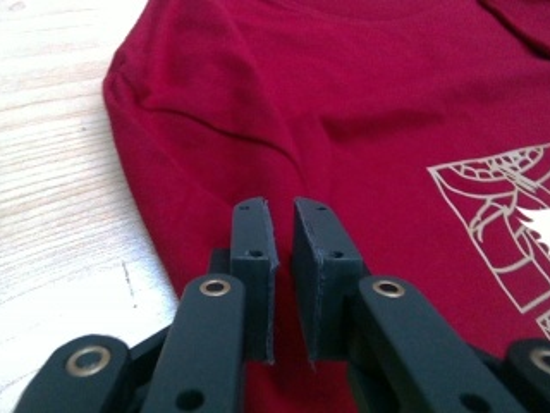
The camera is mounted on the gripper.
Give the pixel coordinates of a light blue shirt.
This image doesn't seem to have a light blue shirt in it.
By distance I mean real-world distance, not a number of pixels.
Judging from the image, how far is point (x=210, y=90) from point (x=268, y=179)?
about 5.8 cm
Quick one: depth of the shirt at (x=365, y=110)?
about 19.4 cm
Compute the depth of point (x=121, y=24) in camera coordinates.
about 19.9 cm
